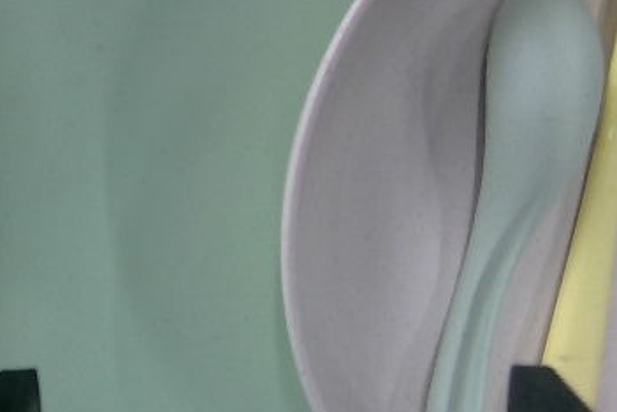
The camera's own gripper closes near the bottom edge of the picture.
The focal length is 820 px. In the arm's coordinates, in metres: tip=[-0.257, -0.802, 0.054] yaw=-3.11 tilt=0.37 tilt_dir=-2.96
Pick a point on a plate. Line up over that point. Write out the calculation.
Plate: at (384, 168)
Spot straight below the gripper: (188, 320)
Gap right in the image: about 0.049 m
Gap up in the image: about 0.037 m
Image right, in the arm's axes = (cos(yaw), sin(yaw)) = (cos(-3.11), sin(-3.11)) = (-1.000, -0.032)
Image up, in the arm's axes = (-sin(yaw), cos(yaw)) = (0.032, -1.000)
Move = gap right * image right + gap up * image up = 0.049 * (-1.000, -0.032) + 0.037 * (0.032, -1.000) = (-0.048, -0.039) m
Goal = tip + move = (-0.257, -0.802) + (-0.048, -0.039) = (-0.305, -0.841) m
Length of the move = sqrt((-0.048)^2 + (-0.039)^2) = 0.062 m
Lined up to begin with (within 0.02 m)? 0.062 >= 0.02, so no
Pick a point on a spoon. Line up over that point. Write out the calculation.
Spoon: at (544, 80)
Spot straight below the gripper: (188, 320)
Gap right in the image: about 0.088 m
Gap up in the image: about 0.059 m
Image right, in the arm's axes = (cos(yaw), sin(yaw)) = (cos(-3.11), sin(-3.11)) = (-1.000, -0.032)
Image up, in the arm's axes = (-sin(yaw), cos(yaw)) = (0.032, -1.000)
Move = gap right * image right + gap up * image up = 0.088 * (-1.000, -0.032) + 0.059 * (0.032, -1.000) = (-0.086, -0.062) m
Goal = tip + move = (-0.257, -0.802) + (-0.086, -0.062) = (-0.343, -0.864) m
Length of the move = sqrt((-0.086)^2 + (-0.062)^2) = 0.106 m
Lined up to begin with (within 0.02 m)? 0.106 >= 0.02, so no
